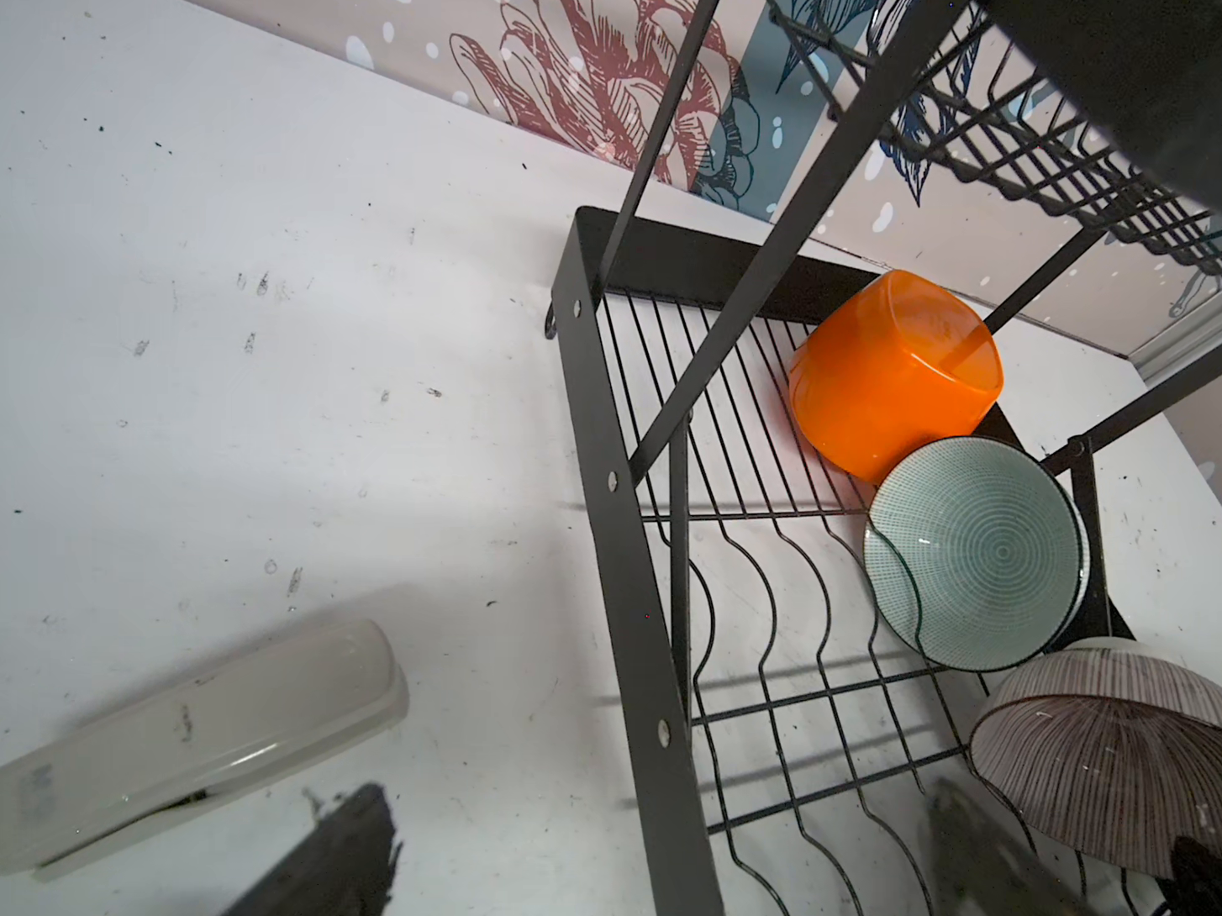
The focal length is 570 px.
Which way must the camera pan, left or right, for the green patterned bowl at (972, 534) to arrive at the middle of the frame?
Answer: right
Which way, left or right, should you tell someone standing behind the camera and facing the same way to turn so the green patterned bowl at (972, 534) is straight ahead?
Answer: right
